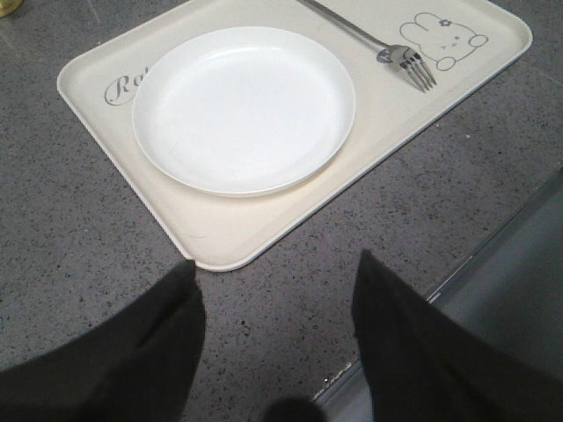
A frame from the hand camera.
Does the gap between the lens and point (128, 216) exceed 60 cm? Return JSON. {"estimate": false}
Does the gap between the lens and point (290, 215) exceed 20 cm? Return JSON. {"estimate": true}
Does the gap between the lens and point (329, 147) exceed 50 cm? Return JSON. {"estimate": false}
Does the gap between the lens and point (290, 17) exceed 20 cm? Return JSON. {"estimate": true}
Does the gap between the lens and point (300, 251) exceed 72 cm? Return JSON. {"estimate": false}
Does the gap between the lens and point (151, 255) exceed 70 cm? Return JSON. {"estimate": false}
